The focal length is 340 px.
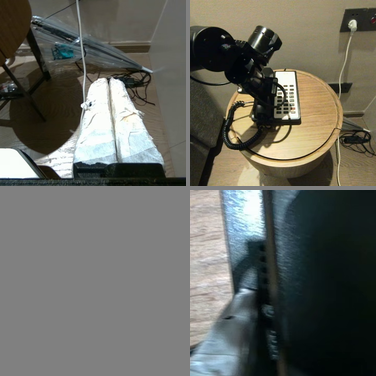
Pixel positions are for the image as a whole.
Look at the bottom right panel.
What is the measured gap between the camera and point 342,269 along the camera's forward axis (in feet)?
0.34

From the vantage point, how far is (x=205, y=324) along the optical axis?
18.1 centimetres

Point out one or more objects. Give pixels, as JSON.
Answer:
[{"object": "handset", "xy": [334, 287]}]

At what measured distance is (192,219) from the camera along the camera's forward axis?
0.594ft

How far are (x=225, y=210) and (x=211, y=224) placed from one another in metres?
0.02

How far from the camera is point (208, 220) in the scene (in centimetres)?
18.0

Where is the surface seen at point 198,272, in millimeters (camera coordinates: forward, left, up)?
(181, 45, 5)

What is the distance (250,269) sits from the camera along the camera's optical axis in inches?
6.47

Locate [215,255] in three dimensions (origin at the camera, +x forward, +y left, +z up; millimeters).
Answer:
(180, 35, 14)

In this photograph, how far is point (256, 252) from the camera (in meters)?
0.16

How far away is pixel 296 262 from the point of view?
109 mm

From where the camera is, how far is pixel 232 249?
16.6cm
